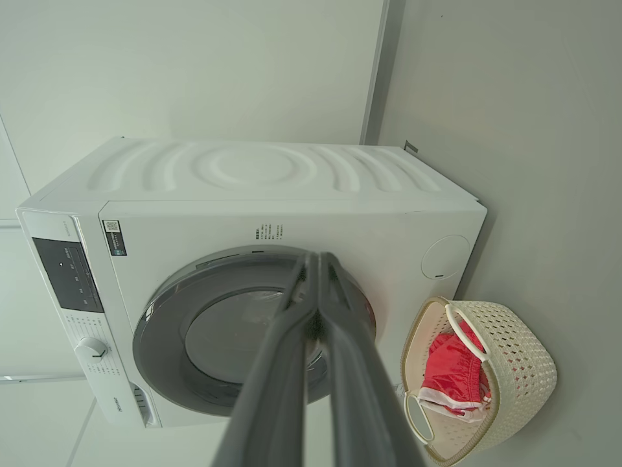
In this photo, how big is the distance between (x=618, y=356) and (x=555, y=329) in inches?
3.33

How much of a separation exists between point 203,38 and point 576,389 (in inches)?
41.65

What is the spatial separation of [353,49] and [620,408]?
94.1cm

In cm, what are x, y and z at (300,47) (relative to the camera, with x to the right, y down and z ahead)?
(-2.9, -51.8, 87.7)

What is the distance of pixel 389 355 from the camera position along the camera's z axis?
71.1cm

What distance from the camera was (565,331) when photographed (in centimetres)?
44.5

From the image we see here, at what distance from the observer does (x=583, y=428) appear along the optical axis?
41.4cm

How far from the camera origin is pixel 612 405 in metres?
0.380

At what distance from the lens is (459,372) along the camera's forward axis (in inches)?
20.94

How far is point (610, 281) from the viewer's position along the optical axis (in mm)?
386

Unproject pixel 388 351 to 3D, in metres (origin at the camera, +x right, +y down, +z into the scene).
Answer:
(0.169, 0.258, 0.706)

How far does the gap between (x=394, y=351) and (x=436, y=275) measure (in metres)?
0.223

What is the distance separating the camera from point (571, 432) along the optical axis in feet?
1.411

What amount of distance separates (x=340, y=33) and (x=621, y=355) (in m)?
0.911

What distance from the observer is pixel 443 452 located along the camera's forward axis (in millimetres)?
551

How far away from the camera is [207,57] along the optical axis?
85.2 cm

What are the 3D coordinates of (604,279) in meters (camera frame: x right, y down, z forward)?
(0.366, 0.058, 0.393)
